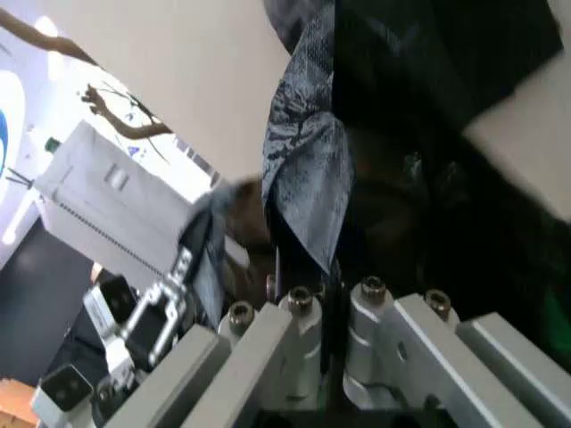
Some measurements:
> Estimate how far from the lens point 129,18 is. (in centimetres)
59.3 centimeters.
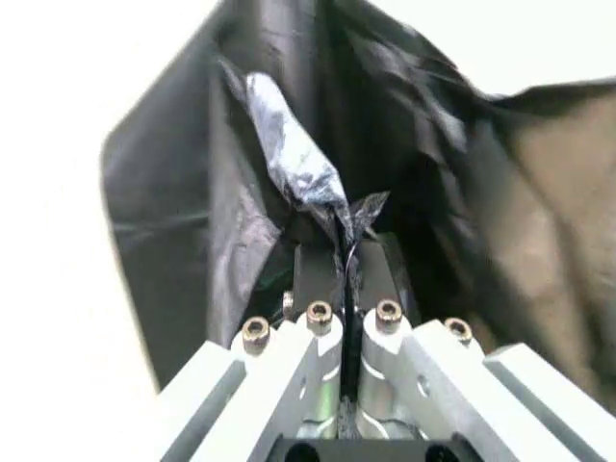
> Estimate how far from the lens point 197,102 is. (in centimetres)
21.5 centimeters.
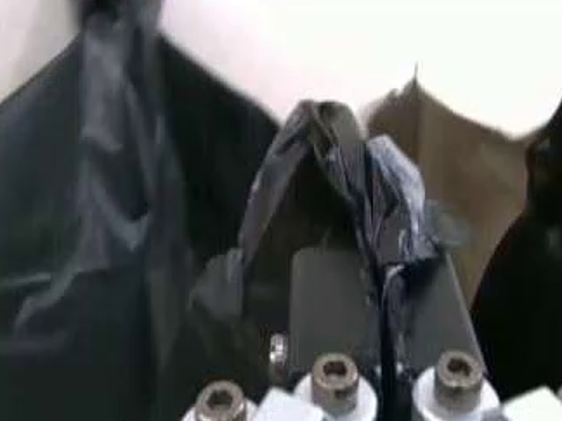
> Estimate how far from the lens point 103,4 is. (in centimetres)
37.6 centimeters.
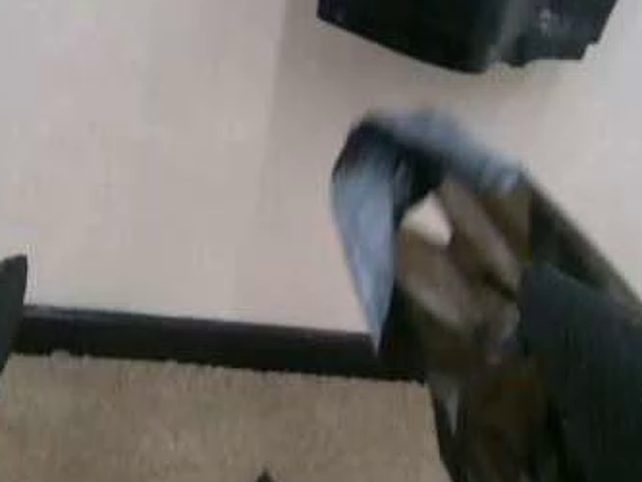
> Estimate how far from the lens point 35,85 is. (in centimetres)
50.0 centimeters.
